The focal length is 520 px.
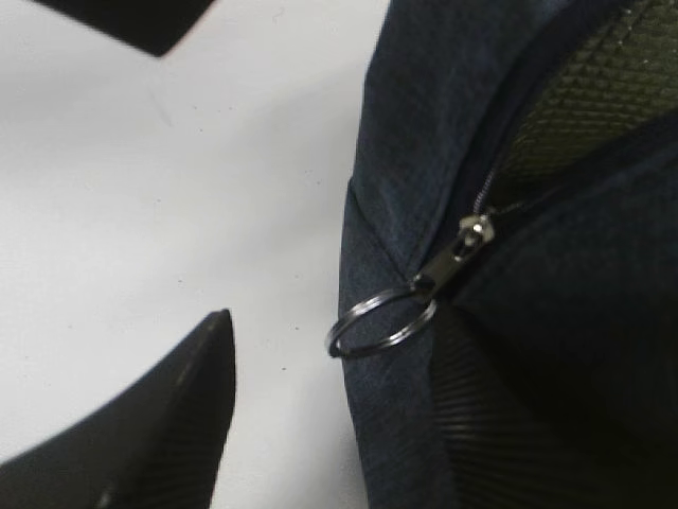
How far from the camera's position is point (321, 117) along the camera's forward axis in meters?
0.308

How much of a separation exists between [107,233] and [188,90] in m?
0.105

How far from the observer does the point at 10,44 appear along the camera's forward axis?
12.97 inches

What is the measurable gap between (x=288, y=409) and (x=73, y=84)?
0.233 m

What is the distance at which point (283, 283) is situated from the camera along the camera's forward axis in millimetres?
250

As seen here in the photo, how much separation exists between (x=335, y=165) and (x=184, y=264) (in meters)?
0.097

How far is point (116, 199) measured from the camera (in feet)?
0.890

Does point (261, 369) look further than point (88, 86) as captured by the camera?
No

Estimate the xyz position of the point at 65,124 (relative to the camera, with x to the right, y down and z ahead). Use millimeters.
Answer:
(-156, -62, 296)

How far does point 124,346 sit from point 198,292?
39 millimetres

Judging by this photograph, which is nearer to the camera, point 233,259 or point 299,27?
point 233,259

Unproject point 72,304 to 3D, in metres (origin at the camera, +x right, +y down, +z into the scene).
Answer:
(-0.123, 0.032, 0.240)

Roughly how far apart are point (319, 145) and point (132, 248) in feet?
0.374

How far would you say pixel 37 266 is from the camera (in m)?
0.249

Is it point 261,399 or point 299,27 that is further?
point 299,27

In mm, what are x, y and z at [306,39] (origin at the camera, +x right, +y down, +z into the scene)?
(-23, -130, 348)

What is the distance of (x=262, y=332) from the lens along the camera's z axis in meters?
0.237

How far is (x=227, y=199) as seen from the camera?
0.274 m

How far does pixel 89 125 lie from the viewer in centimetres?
29.7

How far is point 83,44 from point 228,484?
28.0 centimetres

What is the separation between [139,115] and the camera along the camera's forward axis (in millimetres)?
302
